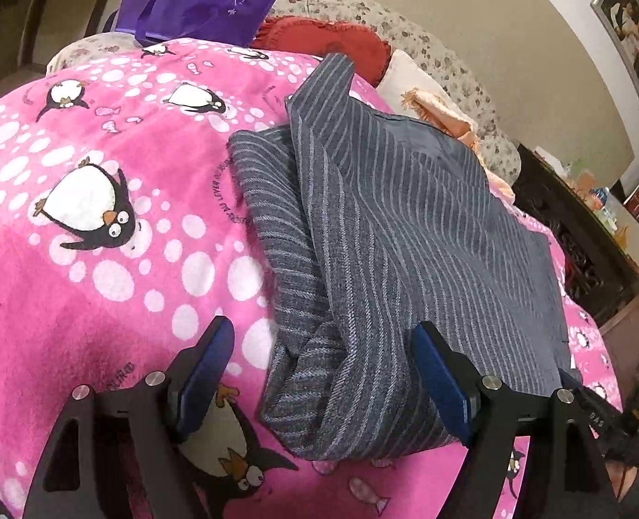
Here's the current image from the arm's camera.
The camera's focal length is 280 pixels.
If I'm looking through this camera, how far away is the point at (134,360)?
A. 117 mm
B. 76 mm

B. 76 mm

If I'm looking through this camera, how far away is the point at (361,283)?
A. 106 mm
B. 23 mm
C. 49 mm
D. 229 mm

A. 106 mm

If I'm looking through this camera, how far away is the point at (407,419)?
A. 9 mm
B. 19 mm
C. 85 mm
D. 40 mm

C. 85 mm

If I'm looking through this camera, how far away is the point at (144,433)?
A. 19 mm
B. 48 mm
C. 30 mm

B. 48 mm

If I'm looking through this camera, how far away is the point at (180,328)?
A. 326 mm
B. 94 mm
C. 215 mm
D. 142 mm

B. 94 mm

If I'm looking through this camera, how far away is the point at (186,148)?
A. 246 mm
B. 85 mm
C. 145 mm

C. 145 mm

